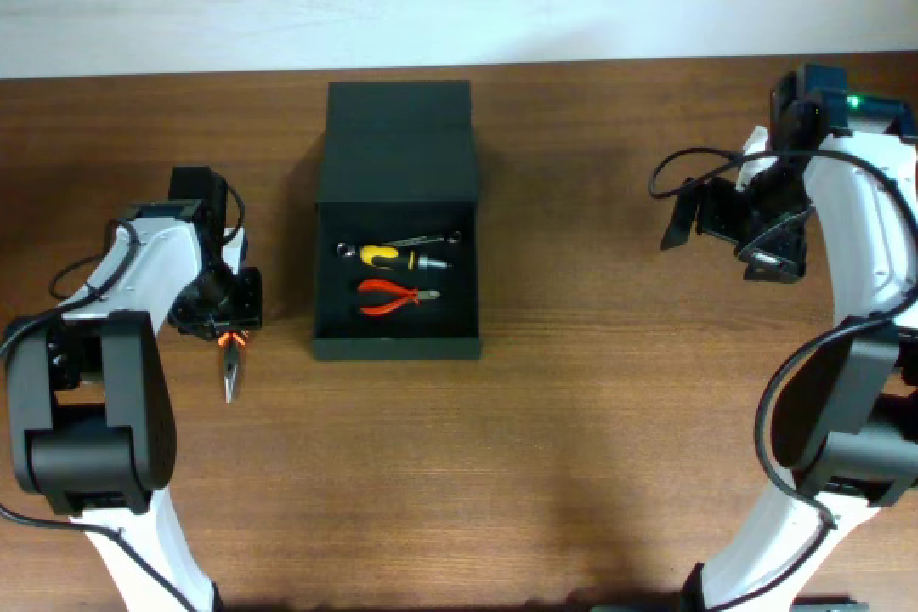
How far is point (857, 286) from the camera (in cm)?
52.3
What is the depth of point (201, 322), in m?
0.859
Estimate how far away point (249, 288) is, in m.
0.874
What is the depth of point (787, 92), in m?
0.714
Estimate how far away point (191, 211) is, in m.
0.688
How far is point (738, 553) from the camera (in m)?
0.645
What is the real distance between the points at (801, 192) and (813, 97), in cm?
8.6
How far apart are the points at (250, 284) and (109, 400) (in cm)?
37.7
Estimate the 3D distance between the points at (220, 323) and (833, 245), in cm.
60.0
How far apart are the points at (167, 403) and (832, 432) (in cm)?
45.1
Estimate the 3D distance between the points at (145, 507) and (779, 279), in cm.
63.8
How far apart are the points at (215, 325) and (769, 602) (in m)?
0.602
